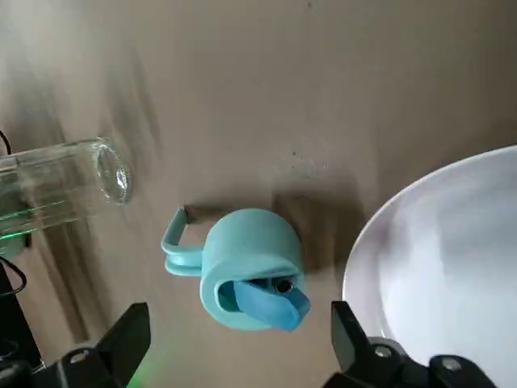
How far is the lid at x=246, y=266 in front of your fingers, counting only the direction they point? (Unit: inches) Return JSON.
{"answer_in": 0.4}
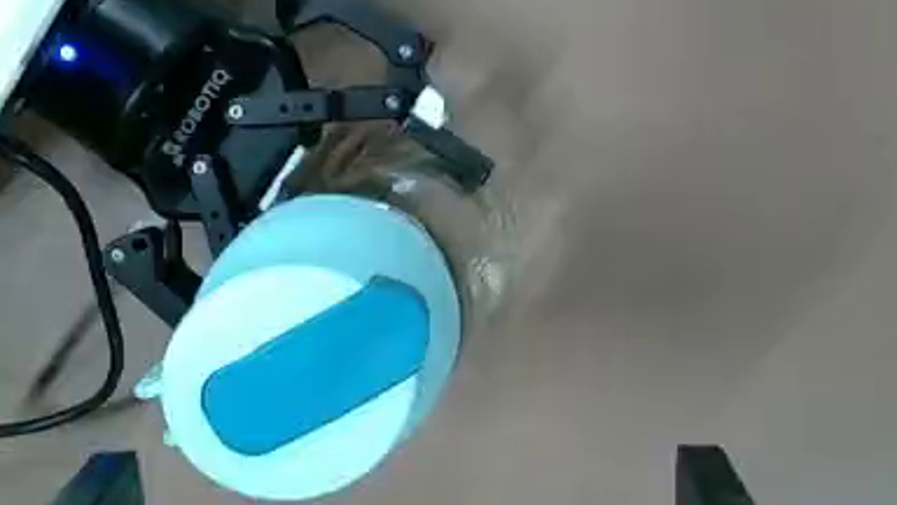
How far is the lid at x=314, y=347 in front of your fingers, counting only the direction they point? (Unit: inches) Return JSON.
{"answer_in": 1.7}
